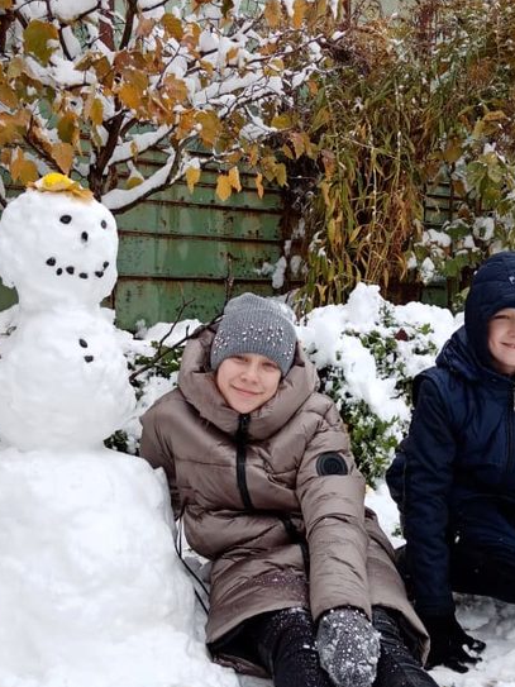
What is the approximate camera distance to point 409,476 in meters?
2.36

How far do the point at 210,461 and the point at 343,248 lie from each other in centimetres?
275

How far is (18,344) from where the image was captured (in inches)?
83.7

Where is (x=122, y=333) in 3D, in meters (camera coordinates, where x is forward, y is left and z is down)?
(3.27, 0.54, -0.04)

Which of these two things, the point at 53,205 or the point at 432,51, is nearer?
the point at 53,205

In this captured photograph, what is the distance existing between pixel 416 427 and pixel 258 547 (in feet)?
1.94

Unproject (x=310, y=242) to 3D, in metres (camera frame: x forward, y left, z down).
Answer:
(5.18, -0.34, -0.65)

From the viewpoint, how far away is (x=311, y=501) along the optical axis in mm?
2184

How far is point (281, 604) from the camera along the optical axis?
2.03 m

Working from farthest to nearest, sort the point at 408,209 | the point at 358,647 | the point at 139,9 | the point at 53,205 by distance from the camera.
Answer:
the point at 408,209, the point at 139,9, the point at 53,205, the point at 358,647

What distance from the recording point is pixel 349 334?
12.3ft

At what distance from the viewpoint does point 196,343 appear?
2.42m

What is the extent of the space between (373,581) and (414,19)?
4140mm

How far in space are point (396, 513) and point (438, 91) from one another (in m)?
2.77

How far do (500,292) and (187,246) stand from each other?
10.2 feet

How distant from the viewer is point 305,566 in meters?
2.17

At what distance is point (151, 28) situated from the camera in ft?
8.96

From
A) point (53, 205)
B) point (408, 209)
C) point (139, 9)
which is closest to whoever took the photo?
point (53, 205)

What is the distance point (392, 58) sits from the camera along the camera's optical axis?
4.87m

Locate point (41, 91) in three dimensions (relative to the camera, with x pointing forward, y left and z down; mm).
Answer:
(2759, 722, -841)

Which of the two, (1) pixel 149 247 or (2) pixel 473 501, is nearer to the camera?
(2) pixel 473 501

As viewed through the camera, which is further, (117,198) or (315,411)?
(117,198)

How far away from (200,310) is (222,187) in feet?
6.75
